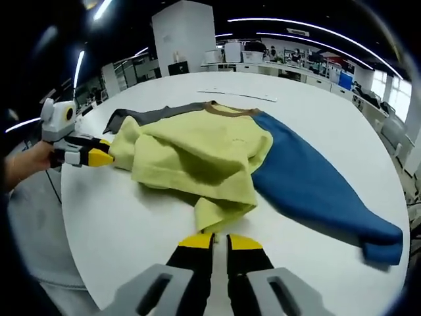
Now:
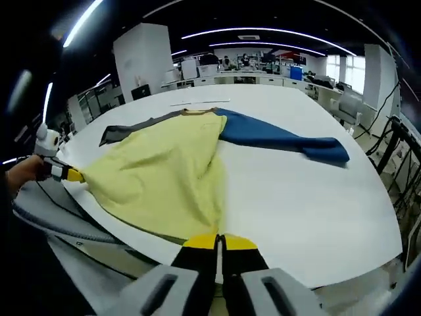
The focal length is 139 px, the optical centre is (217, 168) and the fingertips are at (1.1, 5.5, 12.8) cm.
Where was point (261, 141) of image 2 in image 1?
[315, 214]
